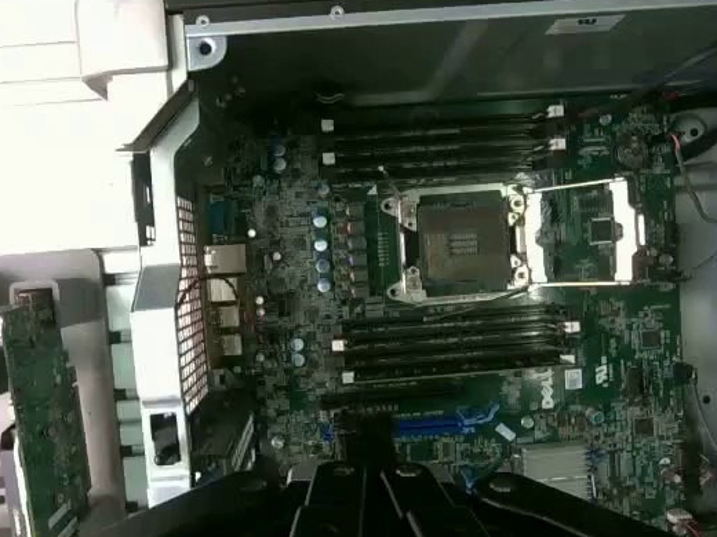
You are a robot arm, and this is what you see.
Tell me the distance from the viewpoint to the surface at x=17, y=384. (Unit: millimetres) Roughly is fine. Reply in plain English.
The surface at x=17, y=384 sits about 279 mm away.
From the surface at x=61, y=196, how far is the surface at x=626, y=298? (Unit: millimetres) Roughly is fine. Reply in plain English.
I get 384 mm.
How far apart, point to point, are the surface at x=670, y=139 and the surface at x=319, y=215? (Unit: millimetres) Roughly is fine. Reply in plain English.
Around 231 mm, point to point.
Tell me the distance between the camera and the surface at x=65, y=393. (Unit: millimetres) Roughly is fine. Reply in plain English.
324 mm.
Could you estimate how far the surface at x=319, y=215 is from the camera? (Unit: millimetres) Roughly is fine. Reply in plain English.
348 mm or so.
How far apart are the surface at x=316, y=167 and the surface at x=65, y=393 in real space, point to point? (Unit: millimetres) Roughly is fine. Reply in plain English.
Around 211 mm, point to point.
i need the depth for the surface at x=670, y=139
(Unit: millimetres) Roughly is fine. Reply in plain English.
Around 357 mm.
